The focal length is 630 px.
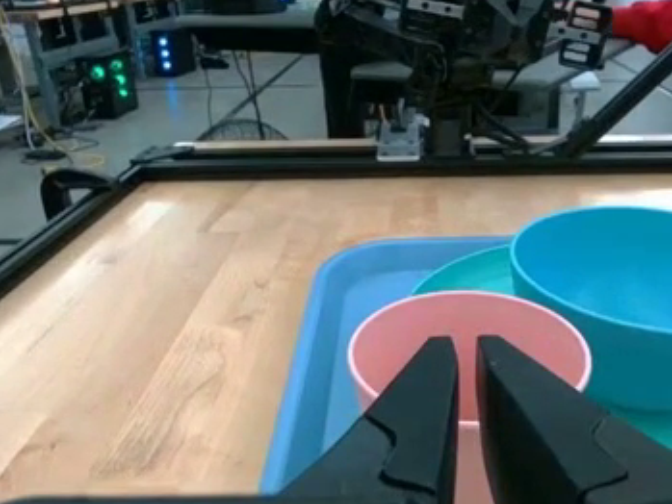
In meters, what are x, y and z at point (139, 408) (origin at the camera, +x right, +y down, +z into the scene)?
(-0.113, 0.092, 0.378)

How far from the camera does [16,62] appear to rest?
4.458 meters

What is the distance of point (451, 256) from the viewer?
503 mm

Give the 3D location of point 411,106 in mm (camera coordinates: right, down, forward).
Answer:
(94, -179, 763)

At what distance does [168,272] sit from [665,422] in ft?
1.303

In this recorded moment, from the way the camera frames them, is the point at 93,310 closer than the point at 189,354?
No

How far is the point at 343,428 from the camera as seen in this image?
0.344 m

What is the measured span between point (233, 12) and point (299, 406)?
43.14 inches

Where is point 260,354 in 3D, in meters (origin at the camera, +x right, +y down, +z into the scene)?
(-0.048, 0.068, 0.419)

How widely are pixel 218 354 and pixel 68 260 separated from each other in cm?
23.1

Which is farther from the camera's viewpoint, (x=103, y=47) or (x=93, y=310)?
(x=103, y=47)

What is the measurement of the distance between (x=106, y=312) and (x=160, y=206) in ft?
0.743

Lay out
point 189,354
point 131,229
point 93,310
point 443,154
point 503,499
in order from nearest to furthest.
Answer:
point 503,499
point 189,354
point 93,310
point 131,229
point 443,154

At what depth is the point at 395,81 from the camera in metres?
1.063

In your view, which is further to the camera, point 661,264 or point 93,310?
point 93,310

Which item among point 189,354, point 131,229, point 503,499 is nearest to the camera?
point 503,499

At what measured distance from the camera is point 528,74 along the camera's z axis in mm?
911

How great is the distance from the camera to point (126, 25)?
5.210m

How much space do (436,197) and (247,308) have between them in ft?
0.923

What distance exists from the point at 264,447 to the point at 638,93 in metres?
0.579

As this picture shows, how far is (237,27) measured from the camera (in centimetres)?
123.5

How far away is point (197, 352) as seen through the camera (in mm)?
428

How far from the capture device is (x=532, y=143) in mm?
754
